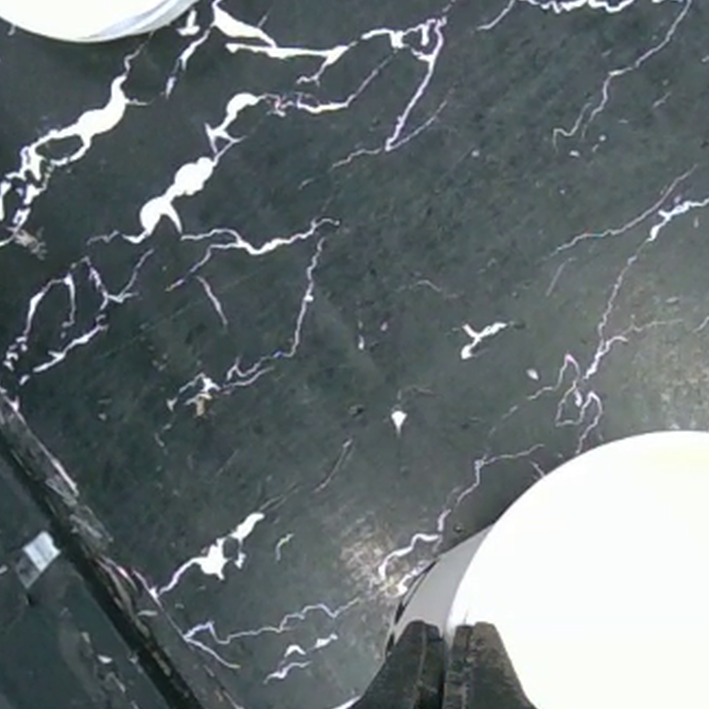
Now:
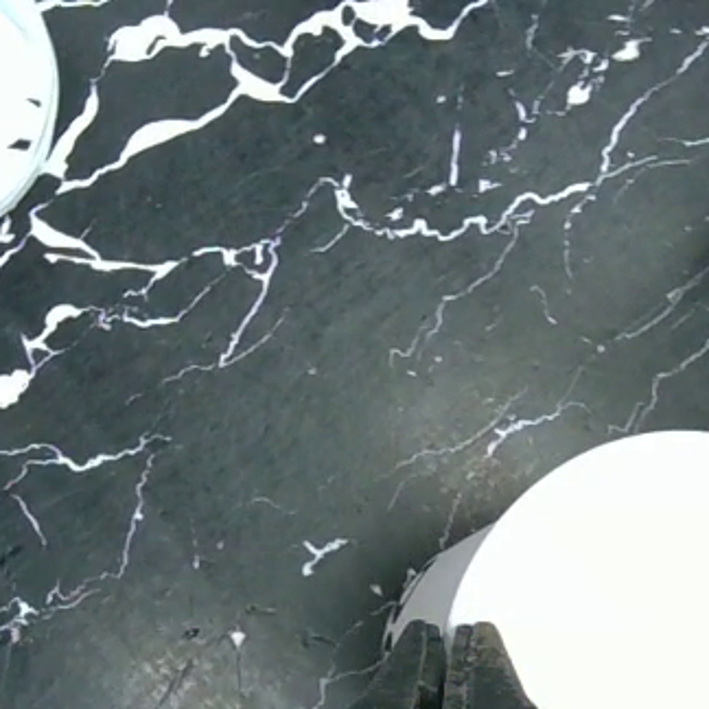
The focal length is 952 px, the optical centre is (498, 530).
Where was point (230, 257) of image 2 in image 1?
[398, 38]
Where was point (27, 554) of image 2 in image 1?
[210, 333]
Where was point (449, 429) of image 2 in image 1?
[611, 212]
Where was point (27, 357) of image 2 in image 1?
[210, 145]
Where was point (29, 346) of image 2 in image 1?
[212, 135]
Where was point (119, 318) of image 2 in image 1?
[293, 105]
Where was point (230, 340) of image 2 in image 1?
[397, 123]
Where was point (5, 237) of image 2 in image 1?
[191, 29]
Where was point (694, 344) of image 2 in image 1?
out of view
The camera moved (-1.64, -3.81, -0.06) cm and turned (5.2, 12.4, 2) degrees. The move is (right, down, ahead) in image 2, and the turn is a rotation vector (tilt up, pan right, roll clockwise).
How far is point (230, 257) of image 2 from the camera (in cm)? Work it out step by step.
In image 1: (398, 38)
Lens distortion: small
Without the rotation = (398, 38) rotated by (-5.2, -12.4, -2) degrees = (174, 130)
Parallax in y = 130 − 257 = -127 px
Pixels from centre = 130 − 530 = -400 px
Depth = (focal length × move down − pixels from centre × move ahead) ÷ parallax = (952 × (-3.81) − (-400) × (-0.06)) ÷ (-127) = (-3627.12 − 24) ÷ (-127) = -3651.12 ÷ (-127) = 28.7 cm
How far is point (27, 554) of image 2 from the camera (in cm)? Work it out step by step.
In image 1: (210, 333)
Lens distortion: small
Without the rotation = (210, 333) rotated by (-5.2, -12.4, -2) degrees = (-34, 422)
Parallax in y = 422 − 554 = -132 px
Pixels from centre = 422 − 530 = -108 px
Depth = (focal length × move down − pixels from centre × move ahead) ÷ parallax = (952 × (-3.81) − (-108) × (-0.06)) ÷ (-132) = (-3627.12 − 6.48) ÷ (-132) = -3633.6 ÷ (-132) = 27.5 cm
